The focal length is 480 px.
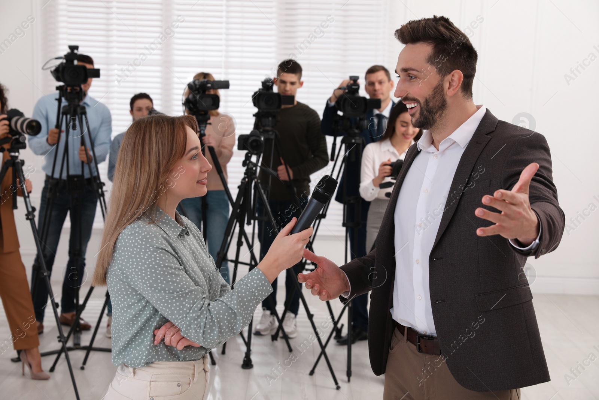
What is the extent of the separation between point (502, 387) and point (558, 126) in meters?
3.84

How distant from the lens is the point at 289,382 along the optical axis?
2.76 metres

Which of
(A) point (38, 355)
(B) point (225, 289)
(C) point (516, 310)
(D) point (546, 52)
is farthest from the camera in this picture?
(D) point (546, 52)

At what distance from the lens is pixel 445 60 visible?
136 centimetres

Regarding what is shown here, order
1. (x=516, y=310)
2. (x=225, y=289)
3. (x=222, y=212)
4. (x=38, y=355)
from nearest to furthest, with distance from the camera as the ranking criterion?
(x=516, y=310)
(x=225, y=289)
(x=38, y=355)
(x=222, y=212)

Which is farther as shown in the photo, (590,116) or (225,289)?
(590,116)

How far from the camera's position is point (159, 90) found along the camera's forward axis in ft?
15.3

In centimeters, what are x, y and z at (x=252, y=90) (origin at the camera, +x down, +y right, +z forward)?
(-107, -45, 467)

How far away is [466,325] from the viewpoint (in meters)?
1.19

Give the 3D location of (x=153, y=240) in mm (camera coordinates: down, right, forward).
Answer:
(95, -347, 1144)

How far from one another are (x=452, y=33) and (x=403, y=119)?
174cm

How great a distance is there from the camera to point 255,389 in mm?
2664

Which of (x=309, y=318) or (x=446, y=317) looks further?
(x=309, y=318)

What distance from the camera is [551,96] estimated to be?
14.2 ft

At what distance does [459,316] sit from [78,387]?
2.29 metres

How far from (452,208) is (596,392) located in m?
2.30

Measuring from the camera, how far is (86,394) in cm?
257

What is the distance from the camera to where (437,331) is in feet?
4.09

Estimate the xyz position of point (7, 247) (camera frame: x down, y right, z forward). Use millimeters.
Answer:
(260, -1611, 2646)

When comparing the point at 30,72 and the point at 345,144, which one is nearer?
the point at 345,144

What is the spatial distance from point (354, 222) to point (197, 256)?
177cm

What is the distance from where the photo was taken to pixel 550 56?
429cm

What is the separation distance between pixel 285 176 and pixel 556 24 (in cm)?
293
